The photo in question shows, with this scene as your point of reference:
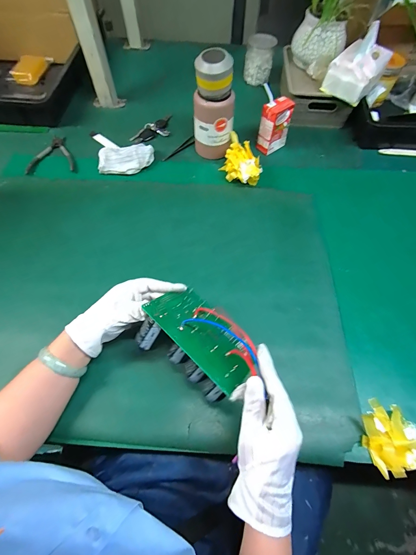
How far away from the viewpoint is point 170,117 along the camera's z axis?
0.769 meters

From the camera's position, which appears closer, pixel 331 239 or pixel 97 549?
pixel 97 549

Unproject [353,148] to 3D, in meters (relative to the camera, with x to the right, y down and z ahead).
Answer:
(0.374, -0.331, 0.711)

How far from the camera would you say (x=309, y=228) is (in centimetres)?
57.5

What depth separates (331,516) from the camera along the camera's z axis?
89.5cm

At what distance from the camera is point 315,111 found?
717 millimetres

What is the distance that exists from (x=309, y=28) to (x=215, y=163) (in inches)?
16.54

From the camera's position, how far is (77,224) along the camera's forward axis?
57.5 cm

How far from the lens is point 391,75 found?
0.712 metres

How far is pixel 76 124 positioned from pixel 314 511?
101.2cm

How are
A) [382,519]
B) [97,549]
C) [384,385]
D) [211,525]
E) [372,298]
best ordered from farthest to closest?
[382,519] > [372,298] > [384,385] > [211,525] > [97,549]

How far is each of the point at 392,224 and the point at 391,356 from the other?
0.289 meters

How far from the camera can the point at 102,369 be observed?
0.434m

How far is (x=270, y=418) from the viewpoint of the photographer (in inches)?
11.34

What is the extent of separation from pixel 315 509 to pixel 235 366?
0.331 m

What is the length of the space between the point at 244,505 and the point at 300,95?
0.810m

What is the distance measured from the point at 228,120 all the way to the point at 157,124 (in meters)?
0.224

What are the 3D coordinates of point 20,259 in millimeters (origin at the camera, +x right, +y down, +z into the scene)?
(-371, -36, 547)

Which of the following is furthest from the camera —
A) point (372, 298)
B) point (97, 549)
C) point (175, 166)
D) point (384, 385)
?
point (175, 166)

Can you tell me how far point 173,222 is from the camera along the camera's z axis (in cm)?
58.8

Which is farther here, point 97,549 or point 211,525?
point 211,525

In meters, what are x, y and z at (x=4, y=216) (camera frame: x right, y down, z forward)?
(-0.439, -0.131, 0.596)
